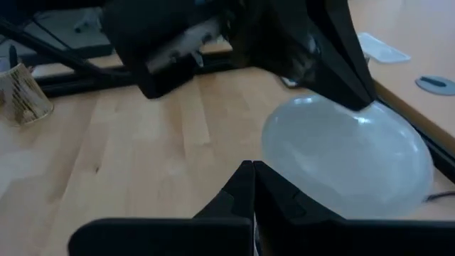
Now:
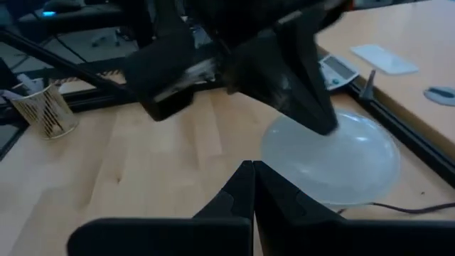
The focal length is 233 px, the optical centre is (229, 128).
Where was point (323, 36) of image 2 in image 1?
hidden
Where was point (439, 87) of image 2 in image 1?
[431, 77]
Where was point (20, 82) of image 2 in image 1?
out of view
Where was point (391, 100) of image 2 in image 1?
[384, 89]
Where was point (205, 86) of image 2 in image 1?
[195, 70]
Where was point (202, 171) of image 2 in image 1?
[189, 161]
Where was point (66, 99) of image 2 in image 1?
[39, 82]
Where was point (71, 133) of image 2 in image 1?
[45, 119]
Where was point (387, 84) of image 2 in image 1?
[379, 72]
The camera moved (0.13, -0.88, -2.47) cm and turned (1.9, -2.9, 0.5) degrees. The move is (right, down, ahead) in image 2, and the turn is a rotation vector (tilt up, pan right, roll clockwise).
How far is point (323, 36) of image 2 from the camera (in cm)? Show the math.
Match in image 1: hidden, so can't triangulate
Estimated depth ~ 76.7 cm
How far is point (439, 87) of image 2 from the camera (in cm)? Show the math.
Match in image 1: (431, 77)
Lens distortion: small
Without the rotation = (431, 77) rotated by (-1.9, 2.9, -0.5) degrees = (451, 81)
Parallax in x = 451 - 439 = 12 px
Pixels from centre = 451 - 229 = 222 px
Depth = (focal length * move right - pixels from centre * move ahead) / parallax = (233 * 0.13 - 222 * (-2.47)) / 12 = (30.29 - (-548.34)) / 12 = 578.63 / 12 = 48.2 cm
